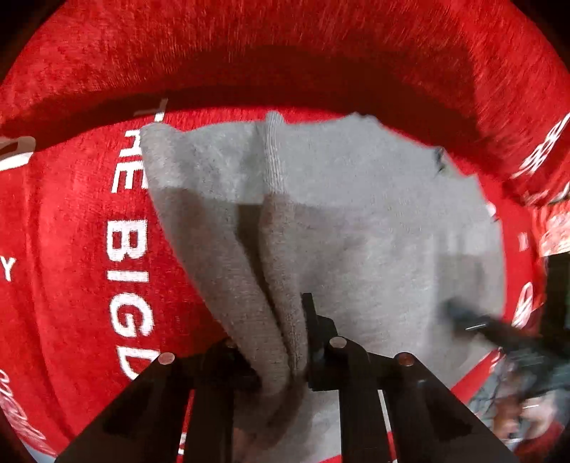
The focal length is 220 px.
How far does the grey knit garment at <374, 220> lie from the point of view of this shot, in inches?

It's 5.9 inches away.

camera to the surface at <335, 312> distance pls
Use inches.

The surface at <335, 312> sits about 5.2 inches away.

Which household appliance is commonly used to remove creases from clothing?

An iron

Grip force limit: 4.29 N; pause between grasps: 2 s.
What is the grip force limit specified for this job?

4.29 N

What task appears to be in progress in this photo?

A gripper appears to be handling or folding a piece of grey cloth on a red printed surface.

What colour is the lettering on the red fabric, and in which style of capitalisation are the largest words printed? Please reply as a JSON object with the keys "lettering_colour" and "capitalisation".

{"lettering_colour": "white", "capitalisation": "uppercase"}

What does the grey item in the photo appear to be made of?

It appears to be made of a soft fabric.

